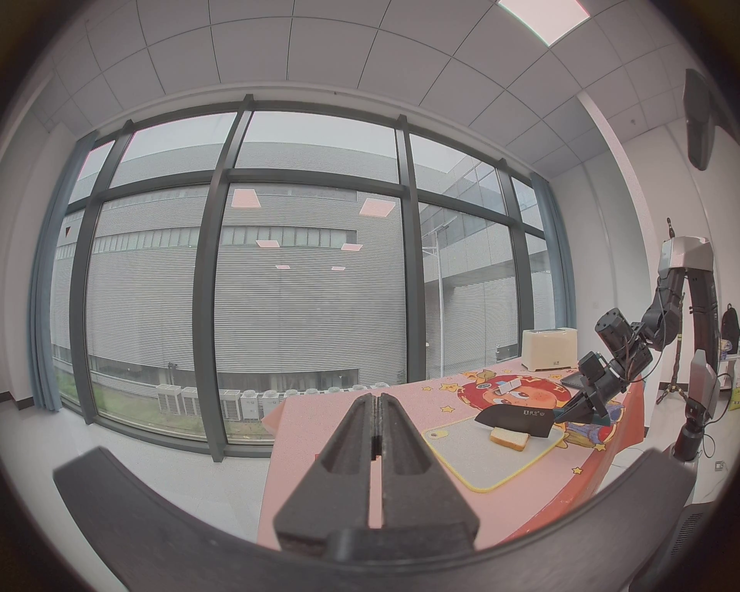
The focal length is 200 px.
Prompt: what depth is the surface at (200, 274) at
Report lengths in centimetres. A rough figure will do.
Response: ~101 cm

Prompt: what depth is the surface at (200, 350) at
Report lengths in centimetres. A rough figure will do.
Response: ~98 cm

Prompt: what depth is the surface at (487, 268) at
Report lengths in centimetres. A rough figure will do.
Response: ~178 cm

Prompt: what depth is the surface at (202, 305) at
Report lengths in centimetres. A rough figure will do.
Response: ~102 cm

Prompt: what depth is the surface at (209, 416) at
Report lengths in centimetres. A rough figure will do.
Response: ~95 cm

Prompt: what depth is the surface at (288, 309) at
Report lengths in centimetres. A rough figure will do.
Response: ~130 cm

